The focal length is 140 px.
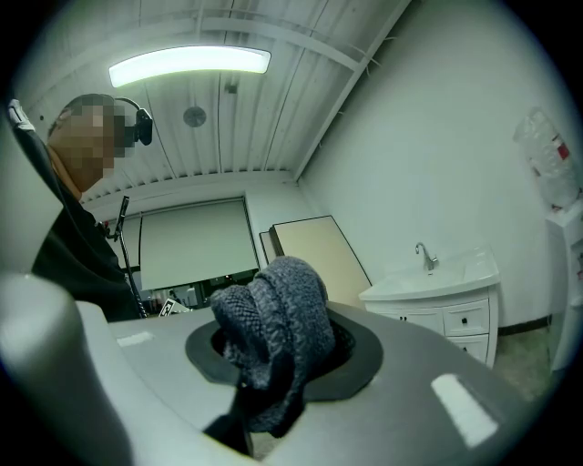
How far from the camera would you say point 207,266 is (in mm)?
1787

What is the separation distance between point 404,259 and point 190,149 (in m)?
2.85

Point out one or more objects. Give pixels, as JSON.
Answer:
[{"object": "cloth", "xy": [273, 332]}, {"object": "faucet", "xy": [429, 263]}]

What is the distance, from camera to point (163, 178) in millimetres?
1654

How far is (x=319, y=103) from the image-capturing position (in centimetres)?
139.4

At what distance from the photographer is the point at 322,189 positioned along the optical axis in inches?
83.12

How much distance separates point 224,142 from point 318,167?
146.4 cm

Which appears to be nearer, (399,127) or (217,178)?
(399,127)

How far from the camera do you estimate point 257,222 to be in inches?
80.00

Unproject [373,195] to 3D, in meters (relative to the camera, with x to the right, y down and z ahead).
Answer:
(0.947, -0.387, 1.362)

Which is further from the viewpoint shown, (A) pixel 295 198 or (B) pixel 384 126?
(A) pixel 295 198

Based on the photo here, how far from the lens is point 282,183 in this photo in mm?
2509

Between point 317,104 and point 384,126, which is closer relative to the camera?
point 384,126

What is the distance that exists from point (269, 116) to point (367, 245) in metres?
2.02

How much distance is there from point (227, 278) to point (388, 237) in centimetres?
212.3

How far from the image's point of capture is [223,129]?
1.41 metres

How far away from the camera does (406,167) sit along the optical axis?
96.4 centimetres

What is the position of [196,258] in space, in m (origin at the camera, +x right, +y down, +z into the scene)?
(-1.337, 0.426, 1.767)
